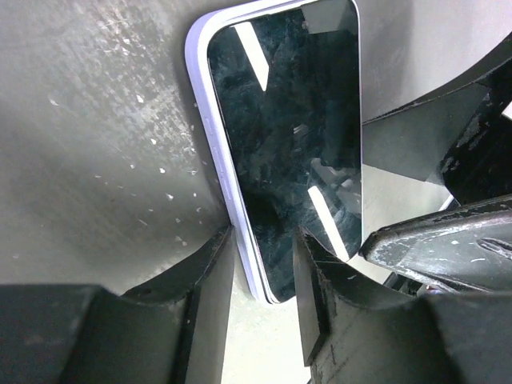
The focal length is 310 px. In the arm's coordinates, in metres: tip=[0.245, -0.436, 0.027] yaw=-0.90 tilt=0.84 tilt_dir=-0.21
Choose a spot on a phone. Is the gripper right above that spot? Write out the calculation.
Phone: at (273, 66)
Spot straight below the gripper: (261, 232)
Error right in the image ≈ 0.004 m
Error up in the image ≈ 0.074 m
Image right, in the arm's axes = (cos(yaw), sin(yaw)) = (cos(-0.90), sin(-0.90)) = (0.622, -0.783)
Image up, in the arm's axes = (-sin(yaw), cos(yaw)) = (0.783, 0.622)
Move = error right × image right + error up × image up = 0.004 × (0.622, -0.783) + 0.074 × (0.783, 0.622) = (0.060, 0.043) m
Target = tip + move = (0.245, -0.436) + (0.060, 0.043) = (0.305, -0.393) m
Length of the move = √(0.060² + 0.043²) = 0.074 m
Lined up (within 0.02 m)? 0.074 ≥ 0.02, so no
